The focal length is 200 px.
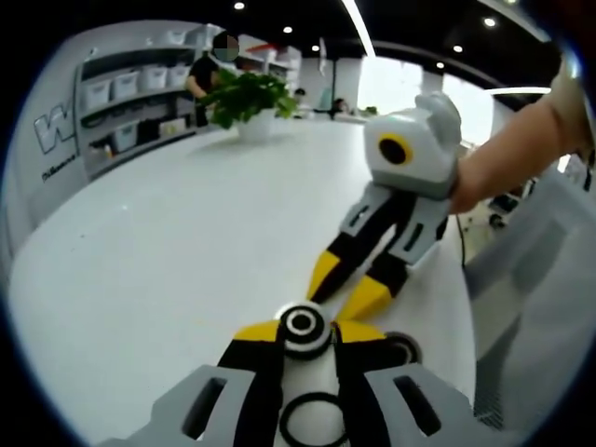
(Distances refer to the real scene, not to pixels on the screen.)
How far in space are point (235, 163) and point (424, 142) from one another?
45.0cm

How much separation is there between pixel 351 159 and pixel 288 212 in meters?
0.329

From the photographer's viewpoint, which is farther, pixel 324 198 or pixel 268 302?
pixel 324 198

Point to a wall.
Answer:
[37, 178]

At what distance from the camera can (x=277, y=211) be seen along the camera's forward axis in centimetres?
27.5

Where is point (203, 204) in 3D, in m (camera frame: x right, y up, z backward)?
(-0.162, 0.039, -0.287)

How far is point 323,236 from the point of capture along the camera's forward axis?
0.234 metres

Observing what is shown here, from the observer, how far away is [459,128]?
0.099 metres

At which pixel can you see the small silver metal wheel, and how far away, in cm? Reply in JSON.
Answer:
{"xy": [300, 322], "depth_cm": 12.4}

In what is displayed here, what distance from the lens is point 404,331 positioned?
13.3 cm

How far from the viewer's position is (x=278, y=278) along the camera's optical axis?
179 millimetres

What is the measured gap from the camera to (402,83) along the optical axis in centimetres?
334.1

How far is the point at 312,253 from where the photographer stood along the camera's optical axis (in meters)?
0.209

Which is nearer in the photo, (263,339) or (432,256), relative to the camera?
(263,339)

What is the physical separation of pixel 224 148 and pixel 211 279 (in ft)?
1.890

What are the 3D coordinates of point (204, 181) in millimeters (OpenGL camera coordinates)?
(-209, 99, -367)

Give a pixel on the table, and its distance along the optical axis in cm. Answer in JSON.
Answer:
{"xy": [141, 280], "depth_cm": 15.6}

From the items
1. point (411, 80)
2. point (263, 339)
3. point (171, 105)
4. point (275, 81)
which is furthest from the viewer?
point (411, 80)

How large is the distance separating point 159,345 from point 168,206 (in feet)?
0.824

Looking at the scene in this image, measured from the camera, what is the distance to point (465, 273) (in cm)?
18.9
